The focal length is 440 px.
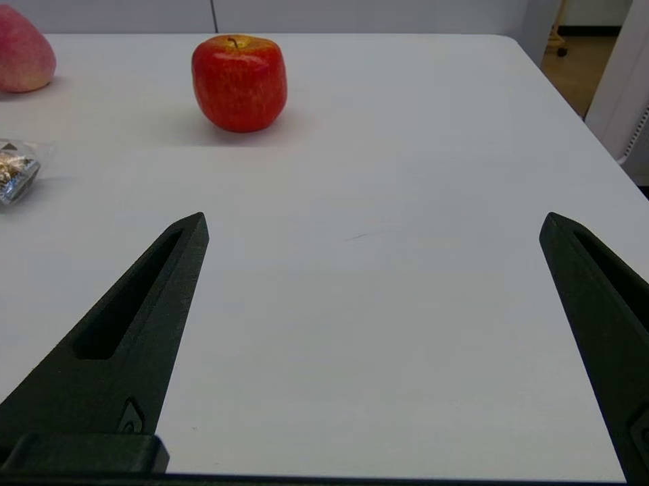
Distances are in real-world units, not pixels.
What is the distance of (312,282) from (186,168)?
170mm

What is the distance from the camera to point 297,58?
56.4cm

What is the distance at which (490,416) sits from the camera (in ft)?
0.693

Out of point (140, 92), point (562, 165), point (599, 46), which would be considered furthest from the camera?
point (599, 46)

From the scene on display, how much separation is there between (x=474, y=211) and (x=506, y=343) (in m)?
0.117

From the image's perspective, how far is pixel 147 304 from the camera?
3.60 inches

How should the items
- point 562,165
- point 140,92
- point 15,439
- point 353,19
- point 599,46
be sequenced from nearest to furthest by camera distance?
1. point 15,439
2. point 562,165
3. point 140,92
4. point 353,19
5. point 599,46

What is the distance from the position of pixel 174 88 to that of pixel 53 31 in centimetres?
30.1

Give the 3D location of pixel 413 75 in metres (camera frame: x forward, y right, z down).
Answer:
(0.516, 0.106, -0.198)

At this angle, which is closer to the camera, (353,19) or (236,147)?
(236,147)

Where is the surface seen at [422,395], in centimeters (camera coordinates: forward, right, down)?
(21.9, 5.0, 7.8)

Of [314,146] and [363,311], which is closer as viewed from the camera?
[363,311]

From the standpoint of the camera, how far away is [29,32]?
1.517ft

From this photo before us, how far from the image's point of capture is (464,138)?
408 millimetres

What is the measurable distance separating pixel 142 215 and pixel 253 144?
0.124m

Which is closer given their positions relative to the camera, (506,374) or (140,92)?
(506,374)

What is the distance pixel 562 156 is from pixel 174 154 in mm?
345

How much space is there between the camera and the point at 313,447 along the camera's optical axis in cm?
20.2

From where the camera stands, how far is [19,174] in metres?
0.330

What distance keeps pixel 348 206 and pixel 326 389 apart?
0.150m

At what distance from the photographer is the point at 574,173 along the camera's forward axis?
36.7 centimetres

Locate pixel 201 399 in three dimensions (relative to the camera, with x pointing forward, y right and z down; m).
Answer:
(0.221, -0.062, 0.079)

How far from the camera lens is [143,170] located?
0.372m
